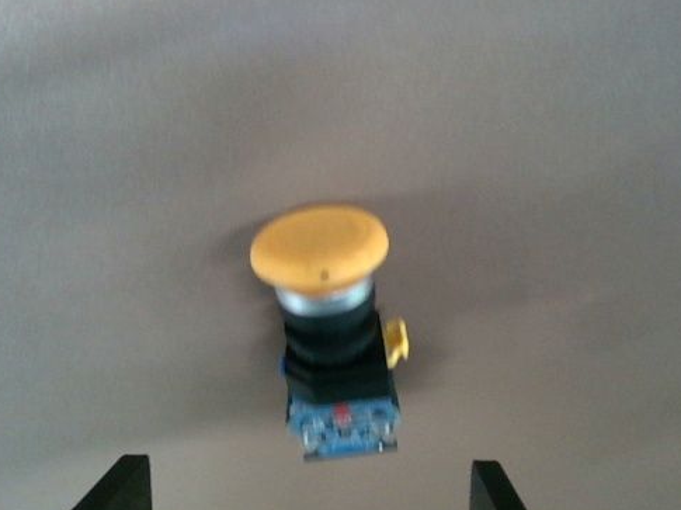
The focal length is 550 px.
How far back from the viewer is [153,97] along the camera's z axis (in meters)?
0.150

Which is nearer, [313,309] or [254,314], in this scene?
[313,309]

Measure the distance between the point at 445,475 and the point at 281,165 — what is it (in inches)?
5.77

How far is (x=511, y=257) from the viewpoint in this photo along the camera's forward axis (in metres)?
0.176

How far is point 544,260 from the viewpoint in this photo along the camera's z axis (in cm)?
17.7

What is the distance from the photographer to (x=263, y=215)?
16.7 centimetres

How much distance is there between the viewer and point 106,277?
174mm

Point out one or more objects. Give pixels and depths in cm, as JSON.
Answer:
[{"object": "button", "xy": [330, 336], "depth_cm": 15.6}]

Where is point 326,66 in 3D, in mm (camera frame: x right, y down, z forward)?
(-4, -50, 148)

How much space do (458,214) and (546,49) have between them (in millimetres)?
51

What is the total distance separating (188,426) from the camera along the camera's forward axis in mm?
204

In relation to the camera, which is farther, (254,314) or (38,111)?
(254,314)

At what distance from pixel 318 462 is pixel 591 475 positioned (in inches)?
4.62

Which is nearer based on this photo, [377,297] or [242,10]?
[242,10]

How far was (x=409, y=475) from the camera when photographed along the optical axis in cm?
22.1

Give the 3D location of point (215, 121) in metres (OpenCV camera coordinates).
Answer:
(-0.035, -0.037, 0.153)

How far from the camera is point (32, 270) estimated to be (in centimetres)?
17.2

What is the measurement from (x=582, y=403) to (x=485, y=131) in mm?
117
